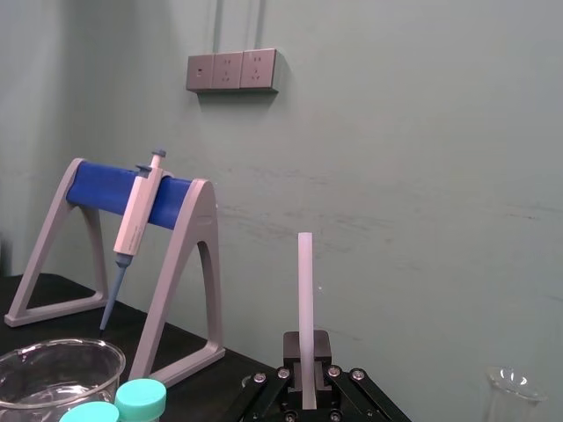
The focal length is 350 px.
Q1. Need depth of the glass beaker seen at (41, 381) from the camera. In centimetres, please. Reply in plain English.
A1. The camera is 28.7 cm from the glass beaker seen at (41, 381).

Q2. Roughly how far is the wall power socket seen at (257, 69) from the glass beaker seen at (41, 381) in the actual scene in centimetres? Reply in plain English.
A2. ~70.7 cm

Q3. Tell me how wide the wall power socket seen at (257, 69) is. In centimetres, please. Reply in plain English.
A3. That'd be about 9.2 cm.

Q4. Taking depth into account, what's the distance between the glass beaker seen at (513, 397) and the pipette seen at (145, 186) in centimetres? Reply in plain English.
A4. Just about 44.5 cm.

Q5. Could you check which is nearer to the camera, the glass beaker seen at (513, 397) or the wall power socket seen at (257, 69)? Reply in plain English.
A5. The glass beaker.

